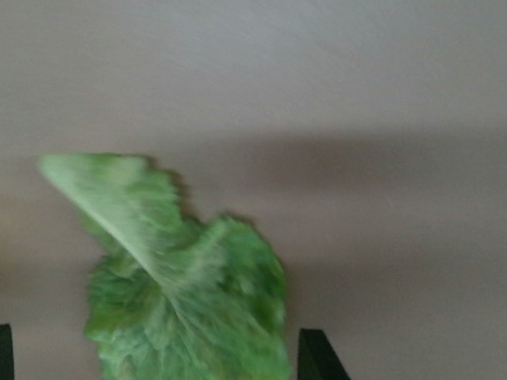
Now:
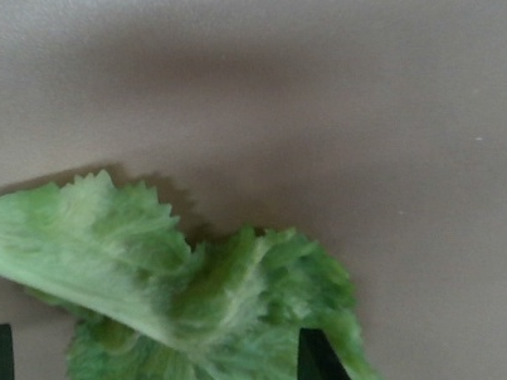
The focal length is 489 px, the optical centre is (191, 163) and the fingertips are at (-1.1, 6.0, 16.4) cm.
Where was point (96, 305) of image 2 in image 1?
[115, 233]
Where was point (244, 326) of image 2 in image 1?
[205, 284]
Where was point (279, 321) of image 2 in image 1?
[229, 290]
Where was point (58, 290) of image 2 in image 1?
[97, 216]
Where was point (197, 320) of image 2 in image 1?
[173, 264]
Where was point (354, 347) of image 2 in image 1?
[276, 324]
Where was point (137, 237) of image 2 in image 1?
[150, 201]
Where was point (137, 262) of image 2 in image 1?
[146, 216]
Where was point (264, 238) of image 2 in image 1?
[226, 222]
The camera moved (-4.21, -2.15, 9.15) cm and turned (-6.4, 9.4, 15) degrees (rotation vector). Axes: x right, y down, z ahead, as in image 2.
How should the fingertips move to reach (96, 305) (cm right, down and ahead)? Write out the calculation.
Match in image 1: (115, 233)
Lens distortion: small
With the camera's turn undone = (115, 233) rotated by (6.4, -9.4, -15) degrees = (47, 208)
Disparity in y = 208 - 305 = -97 px
Pixels from centre = 208 - 163 = 45 px
Depth = (focal length · move down - pixels from centre · move ahead) / disparity = (489 · (-2.15) - 45 · 9.15) / (-97) = (-1051.35 - 411.75) / (-97) = -1463.1 / (-97) = 15.1 cm
Right of the camera = (x - centre x) · depth / focal length = (96 - 191) · 15.1 / 489 = -2.9 cm
Down from the camera = (y - centre y) · depth / focal length = (305 - 163) · 15.1 / 489 = 4.4 cm
From the fingertips = (right, down, depth) - fingertips = (-2.9, 4.4, 15.1) - (-1.1, 6.0, 16.4) = (-1.8, -1.6, -1.3) cm
Would the fingertips close on that exact spot? maybe
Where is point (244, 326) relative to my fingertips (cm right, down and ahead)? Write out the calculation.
Match in image 1: (205, 284)
Lens distortion: small
With the camera's turn undone = (205, 284) rotated by (6.4, -9.4, -15) degrees = (149, 231)
Disparity in x = 149 - 244 = -95 px
Pixels from centre = 149 - 191 = -42 px
Depth = (focal length · move right - pixels from centre · move ahead) / disparity = (489 · (-4.21) - (-42) · 9.15) / (-95) = (-2058.69 - (-384.3)) / (-95) = -1674.39 / (-95) = 17.6 cm
Right of the camera = (x - centre x) · depth / focal length = (244 - 191) · 17.6 / 489 = 1.9 cm
Down from the camera = (y - centre y) · depth / focal length = (326 - 163) · 17.6 / 489 = 5.9 cm
From the fingertips = (right, down, depth) - fingertips = (1.9, 5.9, 17.6) - (-1.1, 6.0, 16.4) = (3.0, -0.1, 1.2) cm
Would the fingertips close on that exact spot? maybe
